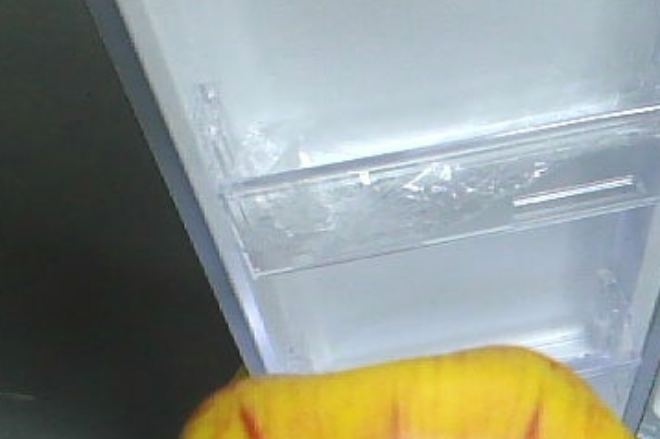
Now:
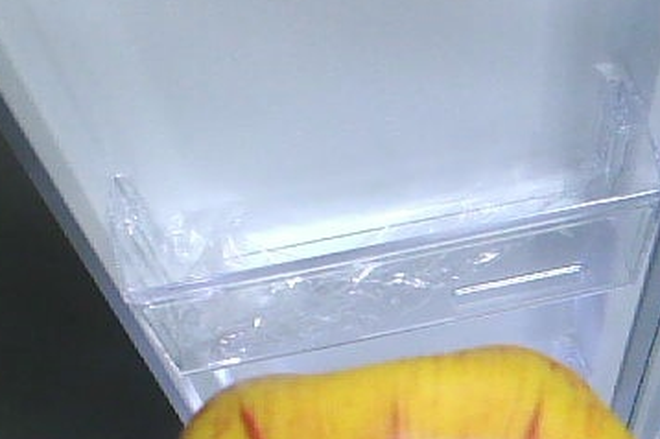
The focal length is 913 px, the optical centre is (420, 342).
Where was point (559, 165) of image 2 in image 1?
[611, 86]
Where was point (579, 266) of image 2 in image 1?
[630, 179]
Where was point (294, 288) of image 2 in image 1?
[365, 188]
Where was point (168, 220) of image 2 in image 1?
[246, 130]
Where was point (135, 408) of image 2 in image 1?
[169, 365]
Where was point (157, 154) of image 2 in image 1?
[240, 62]
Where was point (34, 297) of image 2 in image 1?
[69, 259]
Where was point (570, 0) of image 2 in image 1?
out of view
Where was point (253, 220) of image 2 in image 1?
[321, 135]
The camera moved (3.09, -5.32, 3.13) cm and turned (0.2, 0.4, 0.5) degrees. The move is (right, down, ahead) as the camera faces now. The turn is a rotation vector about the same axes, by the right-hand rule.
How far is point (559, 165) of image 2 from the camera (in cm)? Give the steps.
Same point in image 1: (611, 86)
Lens distortion: small
With the camera's turn undone = (611, 86) rotated by (-0.2, -0.4, -0.5) degrees = (602, 88)
Shift in y = 88 - 165 = -77 px
Pixels from centre = 88 - 342 = -254 px
Depth = (focal length · move down - pixels from centre · move ahead) / shift = (913 · (-5.32) - (-254) · 3.13) / (-77) = (-4857.16 - (-795.02)) / (-77) = -4062.14 / (-77) = 52.8 cm
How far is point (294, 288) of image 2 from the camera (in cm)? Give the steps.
Same point in image 1: (365, 188)
Lens distortion: small
With the camera's turn undone = (365, 188) rotated by (-0.2, -0.4, -0.5) degrees = (357, 192)
Shift in y = 192 - 288 = -96 px
Pixels from centre = 192 - 342 = -150 px
Depth = (focal length · move down - pixels from centre · move ahead) / shift = (913 · (-5.32) - (-150) · 3.13) / (-96) = (-4857.16 - (-469.5)) / (-96) = -4387.66 / (-96) = 45.7 cm
